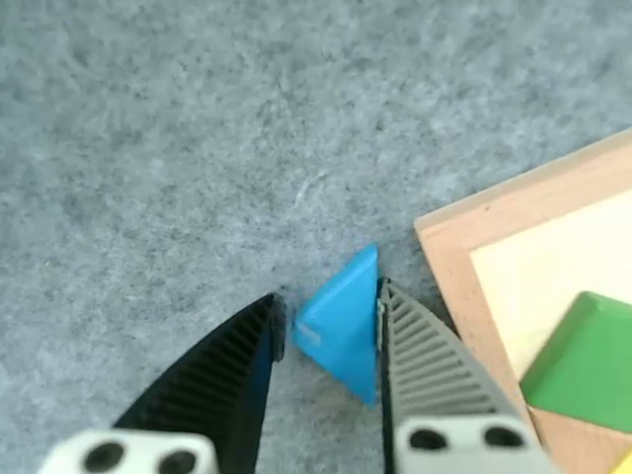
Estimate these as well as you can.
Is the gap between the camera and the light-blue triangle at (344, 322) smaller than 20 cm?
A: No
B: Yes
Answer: B
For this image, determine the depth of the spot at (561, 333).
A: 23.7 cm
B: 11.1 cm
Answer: B
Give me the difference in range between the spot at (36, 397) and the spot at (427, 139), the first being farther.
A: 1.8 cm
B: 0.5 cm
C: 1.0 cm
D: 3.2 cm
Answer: D
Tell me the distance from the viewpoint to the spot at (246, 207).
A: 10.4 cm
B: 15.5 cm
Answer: A
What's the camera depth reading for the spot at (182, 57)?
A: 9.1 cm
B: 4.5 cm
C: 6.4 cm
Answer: A
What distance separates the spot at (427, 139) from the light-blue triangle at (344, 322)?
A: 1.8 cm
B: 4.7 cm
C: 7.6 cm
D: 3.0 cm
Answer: B
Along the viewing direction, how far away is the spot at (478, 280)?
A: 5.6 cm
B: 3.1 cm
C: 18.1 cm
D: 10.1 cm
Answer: D
